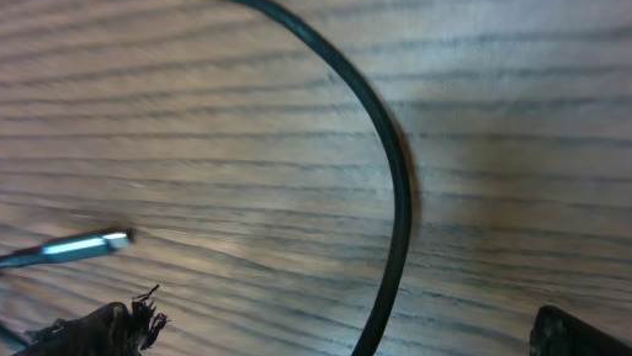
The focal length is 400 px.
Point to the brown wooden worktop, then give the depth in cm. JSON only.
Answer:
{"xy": [590, 110], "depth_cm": 10.5}

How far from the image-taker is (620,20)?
3.94 inches

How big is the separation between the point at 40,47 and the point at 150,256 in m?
0.093

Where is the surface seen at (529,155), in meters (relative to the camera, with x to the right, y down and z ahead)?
(0.061, -0.006, 0.111)

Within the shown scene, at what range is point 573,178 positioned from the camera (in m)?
0.108

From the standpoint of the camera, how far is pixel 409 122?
0.396ft

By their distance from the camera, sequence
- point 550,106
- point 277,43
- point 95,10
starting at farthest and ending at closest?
point 95,10 > point 277,43 > point 550,106

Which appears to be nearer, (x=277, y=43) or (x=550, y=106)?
(x=550, y=106)

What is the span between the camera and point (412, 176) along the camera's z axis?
122 mm

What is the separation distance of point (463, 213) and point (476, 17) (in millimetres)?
57

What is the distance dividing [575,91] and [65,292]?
0.204 meters

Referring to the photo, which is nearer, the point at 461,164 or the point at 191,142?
the point at 461,164

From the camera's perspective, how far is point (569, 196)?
10.9cm

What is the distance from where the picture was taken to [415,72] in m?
0.118

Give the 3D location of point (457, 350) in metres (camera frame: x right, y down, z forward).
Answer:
(0.045, 0.055, 0.124)

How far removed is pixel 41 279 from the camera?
7.02 inches

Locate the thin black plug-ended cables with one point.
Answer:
(398,210)

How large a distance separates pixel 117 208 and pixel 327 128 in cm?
9.1

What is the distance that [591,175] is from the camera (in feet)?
0.349
